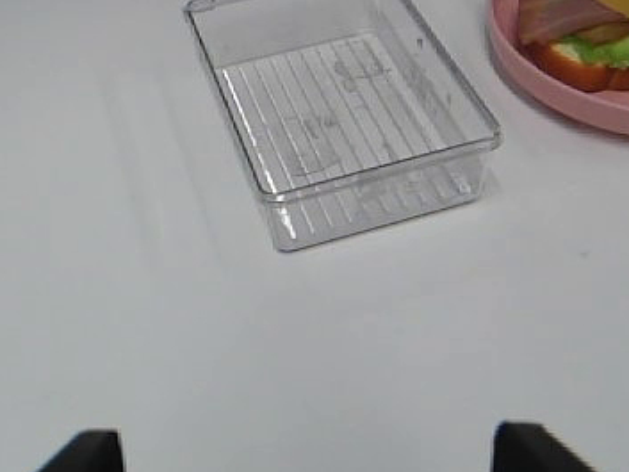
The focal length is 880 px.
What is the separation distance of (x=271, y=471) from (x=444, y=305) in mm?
125

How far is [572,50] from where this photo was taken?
546mm

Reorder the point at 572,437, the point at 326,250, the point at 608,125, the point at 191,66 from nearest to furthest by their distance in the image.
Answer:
the point at 572,437 < the point at 326,250 < the point at 608,125 < the point at 191,66

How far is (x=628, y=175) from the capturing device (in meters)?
0.50

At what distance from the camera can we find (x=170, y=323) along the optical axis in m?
0.45

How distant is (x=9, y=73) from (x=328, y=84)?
0.21 metres

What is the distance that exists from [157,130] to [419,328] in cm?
21.9

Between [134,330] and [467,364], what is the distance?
0.17 metres

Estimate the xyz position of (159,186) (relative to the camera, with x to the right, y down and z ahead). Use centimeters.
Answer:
(-9.1, -2.9, 51.6)

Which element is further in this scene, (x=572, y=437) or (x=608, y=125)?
(x=608, y=125)

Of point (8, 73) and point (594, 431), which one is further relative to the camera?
point (8, 73)

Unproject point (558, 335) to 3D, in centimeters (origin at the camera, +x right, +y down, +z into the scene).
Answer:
(11.9, 4.9, 43.1)

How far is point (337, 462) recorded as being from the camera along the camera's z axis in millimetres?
389

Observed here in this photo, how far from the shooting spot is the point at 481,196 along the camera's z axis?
1.638 feet

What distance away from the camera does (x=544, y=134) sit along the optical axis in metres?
0.53

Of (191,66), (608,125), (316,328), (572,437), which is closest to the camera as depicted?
(572,437)

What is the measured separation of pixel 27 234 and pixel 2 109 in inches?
4.63

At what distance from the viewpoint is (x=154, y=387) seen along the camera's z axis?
16.57 inches

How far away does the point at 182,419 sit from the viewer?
40.8cm

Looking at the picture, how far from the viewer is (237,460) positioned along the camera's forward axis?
15.43 inches

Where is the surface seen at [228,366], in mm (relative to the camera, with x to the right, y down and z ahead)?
(-42, 64, 427)

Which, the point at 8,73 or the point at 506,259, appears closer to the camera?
the point at 506,259

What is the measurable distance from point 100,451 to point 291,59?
20.01 inches
